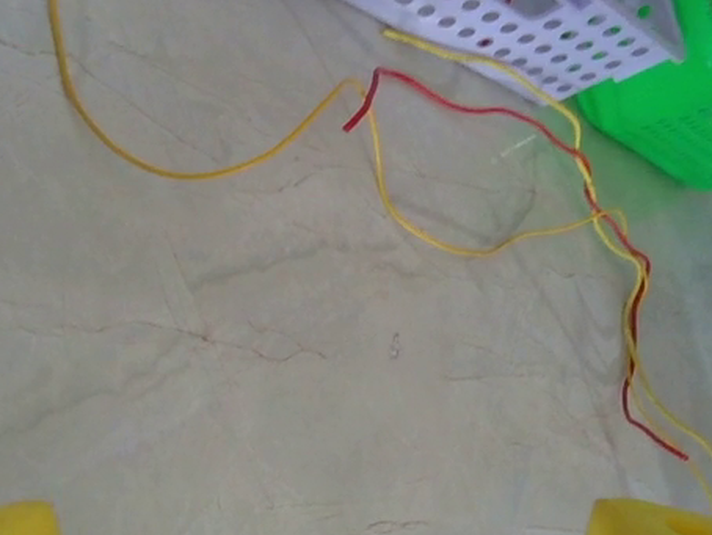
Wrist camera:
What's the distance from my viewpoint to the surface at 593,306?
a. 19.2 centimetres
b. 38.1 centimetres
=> b. 38.1 centimetres
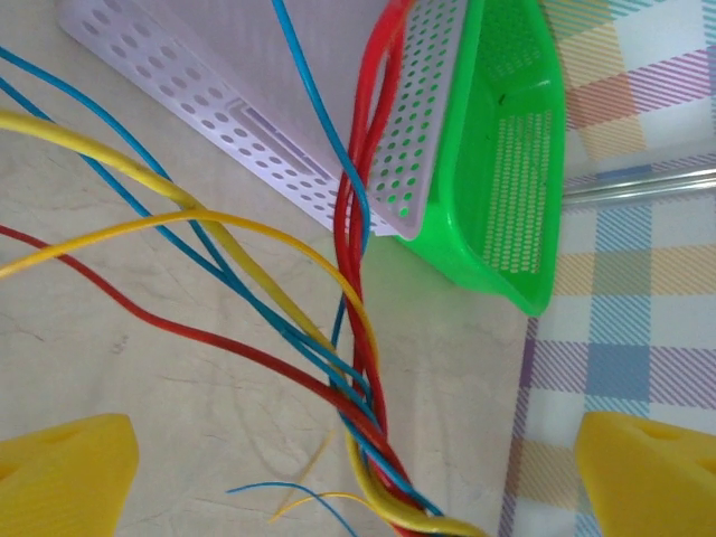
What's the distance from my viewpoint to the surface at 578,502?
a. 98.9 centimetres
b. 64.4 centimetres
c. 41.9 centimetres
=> b. 64.4 centimetres
